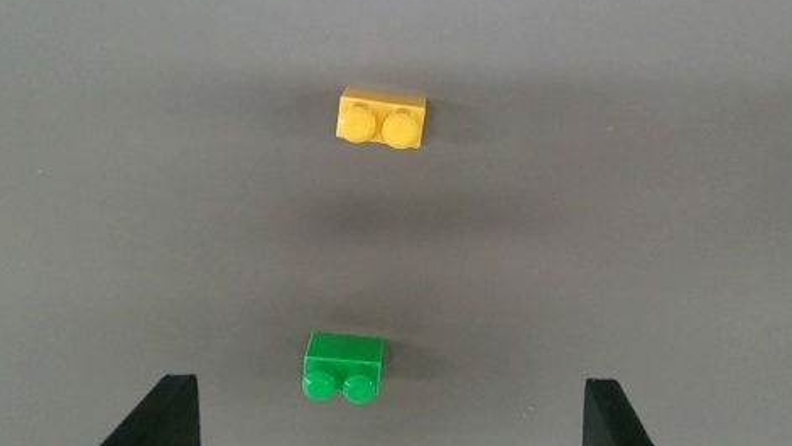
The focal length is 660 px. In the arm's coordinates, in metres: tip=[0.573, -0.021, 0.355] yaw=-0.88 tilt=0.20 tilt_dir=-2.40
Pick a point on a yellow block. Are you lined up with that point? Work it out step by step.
Yellow block: at (380, 117)
Spot straight below the gripper: (416, 98)
Error right in the image ~ -0.026 m
Error up in the image ~ -0.010 m
Image right, in the arm's axes = (cos(yaw), sin(yaw)) = (cos(-0.88), sin(-0.88)) = (0.637, -0.771)
Image up, in the arm's axes = (-sin(yaw), cos(yaw)) = (0.771, 0.637)
Move = error right * image right + error up * image up = -0.026 * (0.637, -0.771) + (-0.010) * (0.771, 0.637) = (-0.024, 0.014) m
Target = tip + move = (0.573, -0.021) + (-0.024, 0.014) = (0.549, -0.007) m
Length of the move = sqrt((-0.024)**2 + 0.014**2) = 0.028 m
Lined up (within 0.02 m)? 0.028 >= 0.02, so no
